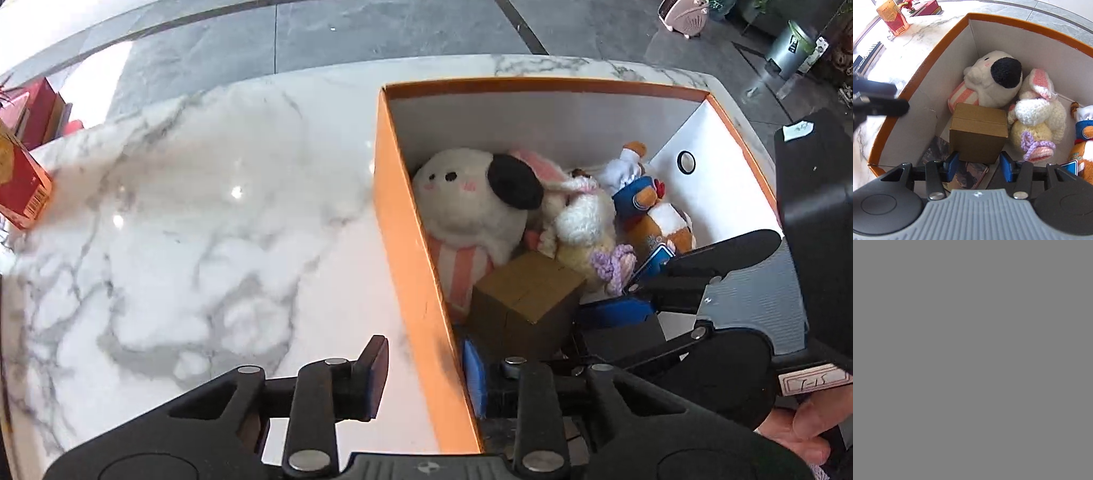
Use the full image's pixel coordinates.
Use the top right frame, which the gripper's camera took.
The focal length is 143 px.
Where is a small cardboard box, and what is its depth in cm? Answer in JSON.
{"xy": [977, 133], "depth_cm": 10.5}
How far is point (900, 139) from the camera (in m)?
0.129
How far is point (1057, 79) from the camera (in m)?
0.162
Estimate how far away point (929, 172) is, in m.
0.078
